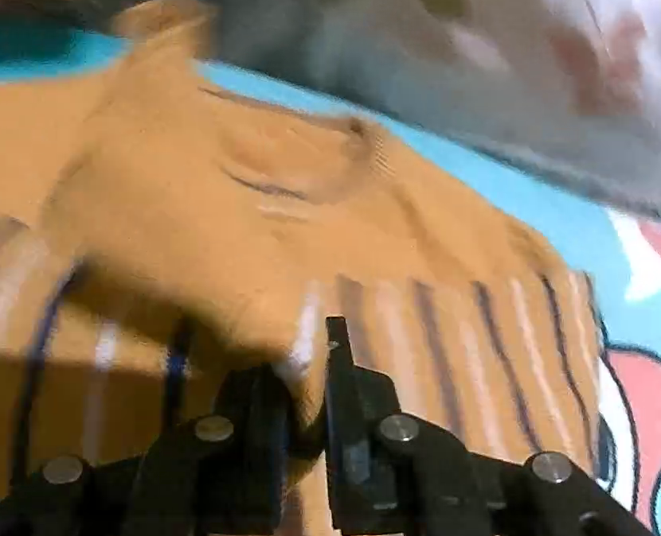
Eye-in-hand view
camera proximity the point at 350,155 vs the point at 56,312 = point at 56,312
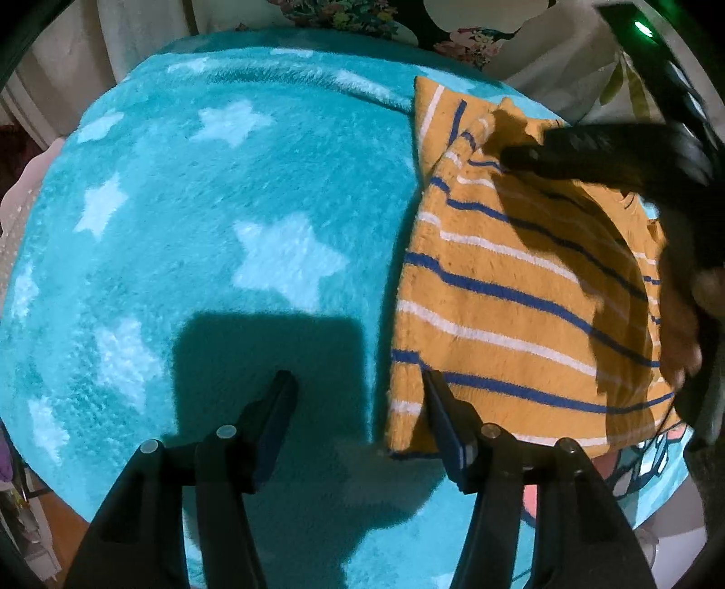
camera proximity the point at 260,94 vs the point at 451,380 = point at 451,380
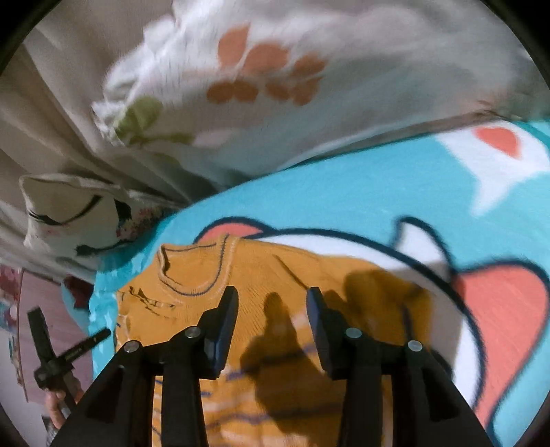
camera proximity the point at 257,373 vs the point at 253,245 = point at 257,373
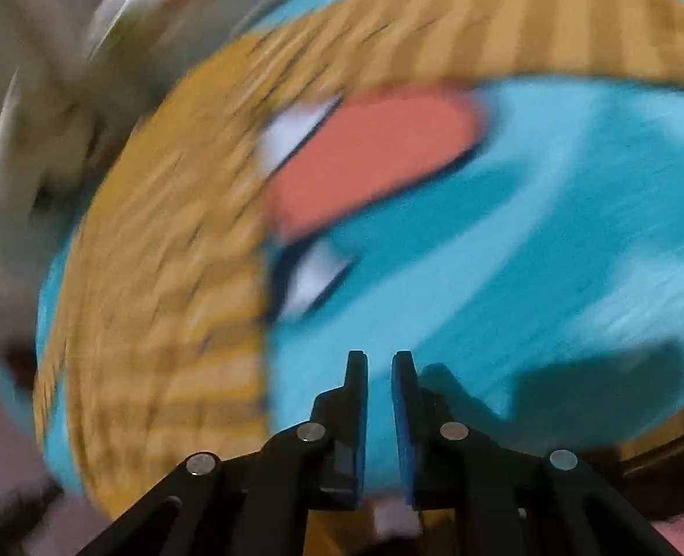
camera proximity the point at 512,470 vs the point at 348,326 = point at 512,470
